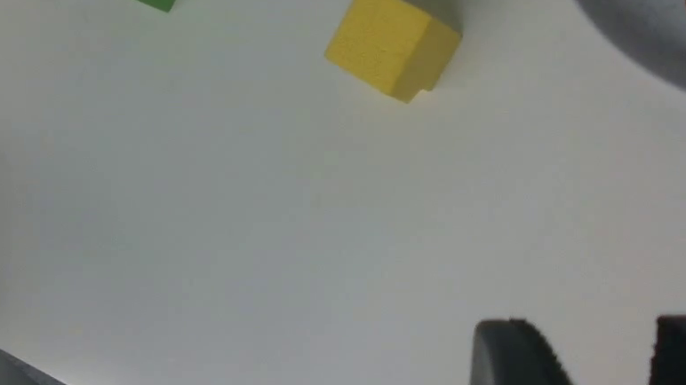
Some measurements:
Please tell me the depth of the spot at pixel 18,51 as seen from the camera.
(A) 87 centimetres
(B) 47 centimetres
B
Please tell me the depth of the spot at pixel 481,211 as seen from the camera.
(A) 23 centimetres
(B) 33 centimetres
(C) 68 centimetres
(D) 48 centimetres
B
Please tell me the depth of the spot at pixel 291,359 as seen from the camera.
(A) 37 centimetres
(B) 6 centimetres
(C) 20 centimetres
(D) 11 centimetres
A
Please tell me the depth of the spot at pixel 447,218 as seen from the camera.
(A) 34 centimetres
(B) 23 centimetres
A
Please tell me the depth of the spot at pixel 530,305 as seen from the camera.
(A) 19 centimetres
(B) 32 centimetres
B
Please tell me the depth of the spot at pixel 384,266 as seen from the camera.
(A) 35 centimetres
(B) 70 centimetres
A
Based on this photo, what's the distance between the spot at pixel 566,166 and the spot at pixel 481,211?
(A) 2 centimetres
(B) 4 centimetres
B
